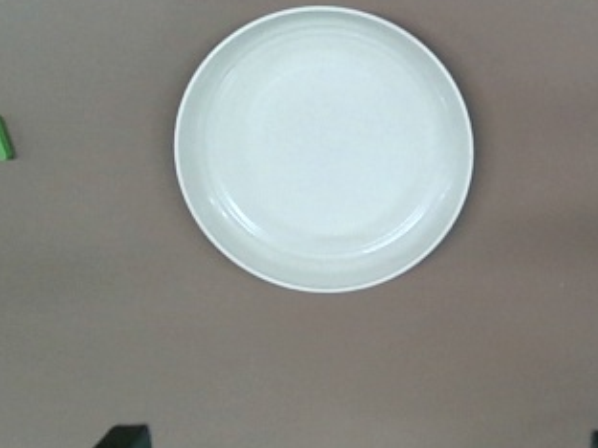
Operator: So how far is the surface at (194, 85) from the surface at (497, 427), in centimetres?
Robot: 35.2 centimetres
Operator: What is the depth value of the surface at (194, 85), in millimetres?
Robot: 491 millimetres
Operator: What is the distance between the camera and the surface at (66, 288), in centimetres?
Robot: 58.3 centimetres
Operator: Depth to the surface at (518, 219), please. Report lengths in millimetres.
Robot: 523 millimetres
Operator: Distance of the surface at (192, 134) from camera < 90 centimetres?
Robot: yes
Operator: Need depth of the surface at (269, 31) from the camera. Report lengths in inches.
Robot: 19.0 inches
